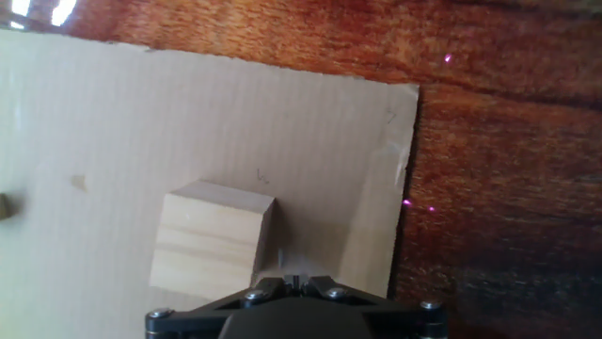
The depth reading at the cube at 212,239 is 9.8 inches.
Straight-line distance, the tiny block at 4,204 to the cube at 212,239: 7.1 inches.
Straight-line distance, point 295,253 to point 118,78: 7.1 inches.
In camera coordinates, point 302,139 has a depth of 11.9 inches.
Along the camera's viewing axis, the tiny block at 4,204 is 12.3 inches out.
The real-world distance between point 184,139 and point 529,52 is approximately 9.8 inches.
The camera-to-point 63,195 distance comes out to 12.4 inches.
